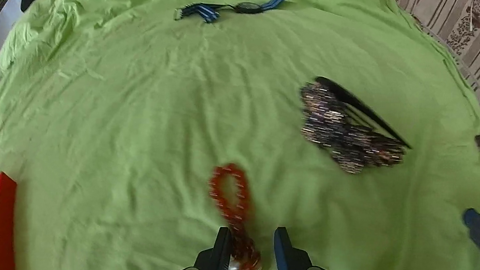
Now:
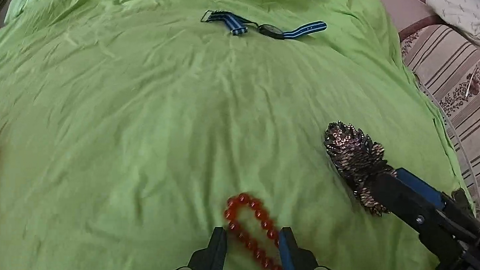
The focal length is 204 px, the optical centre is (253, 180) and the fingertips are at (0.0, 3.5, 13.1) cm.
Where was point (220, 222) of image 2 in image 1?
[203, 197]
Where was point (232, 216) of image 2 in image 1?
[213, 190]
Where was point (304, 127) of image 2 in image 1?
[284, 92]
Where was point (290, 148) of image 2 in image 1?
[268, 115]
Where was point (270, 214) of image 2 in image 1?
[252, 182]
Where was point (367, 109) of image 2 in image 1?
[361, 61]
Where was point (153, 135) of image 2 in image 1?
[138, 135]
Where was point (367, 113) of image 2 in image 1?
[361, 65]
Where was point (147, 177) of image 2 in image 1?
[136, 171]
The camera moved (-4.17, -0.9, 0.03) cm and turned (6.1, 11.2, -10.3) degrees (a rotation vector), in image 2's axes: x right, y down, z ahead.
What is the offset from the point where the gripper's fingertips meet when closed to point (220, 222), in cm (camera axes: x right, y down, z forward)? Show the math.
Match in image 1: (203, 197)
Lens distortion: small
Corrected for the turn = (203, 197) rotated by (-6.1, -11.2, 10.3) degrees = (153, 207)
Parallax in x = 153 - 220 = -67 px
Pixels from centre = 153 - 253 = -100 px
Depth = (focal length · move right - pixels from centre · move ahead) / parallax = (204 · (-4.17) - (-100) · 0.03) / (-67) = (-850.68 - (-3)) / (-67) = -847.68 / (-67) = 12.7 cm
Right of the camera = (x - centre x) · depth / focal length = (220 - 253) · 12.7 / 204 = -2.1 cm
Down from the camera = (y - centre y) · depth / focal length = (222 - 180) · 12.7 / 204 = 2.6 cm
Offset = (right, down, depth) - fingertips = (-2.1, 2.6, 12.7) - (0.0, 3.5, 13.1) = (-2.1, -0.9, -0.4) cm
Is that point where the fingertips would close? maybe
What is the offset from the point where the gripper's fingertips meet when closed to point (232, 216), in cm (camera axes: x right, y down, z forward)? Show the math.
Match in image 1: (213, 190)
Lens distortion: small
Corrected for the turn = (213, 190) rotated by (-6.1, -11.2, 10.3) degrees = (166, 202)
Parallax in x = 166 - 232 = -66 px
Pixels from centre = 166 - 253 = -87 px
Depth = (focal length · move right - pixels from centre · move ahead) / parallax = (204 · (-4.17) - (-87) · 0.03) / (-66) = (-850.68 - (-2.61)) / (-66) = -848.07 / (-66) = 12.8 cm
Right of the camera = (x - centre x) · depth / focal length = (232 - 253) · 12.8 / 204 = -1.3 cm
Down from the camera = (y - centre y) · depth / focal length = (216 - 180) · 12.8 / 204 = 2.3 cm
Offset = (right, down, depth) - fingertips = (-1.3, 2.3, 12.8) - (0.0, 3.5, 13.1) = (-1.3, -1.2, -0.3) cm
Is that point where the fingertips would close? maybe
